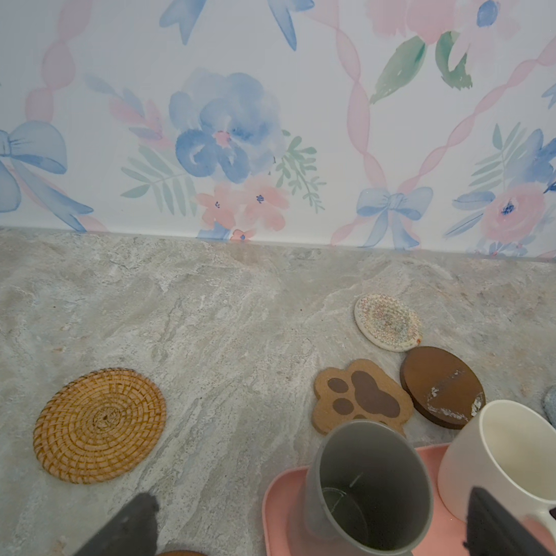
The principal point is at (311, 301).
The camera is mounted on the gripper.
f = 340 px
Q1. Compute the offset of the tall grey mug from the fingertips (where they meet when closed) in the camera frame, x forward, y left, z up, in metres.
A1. (0.206, -0.049, -0.112)

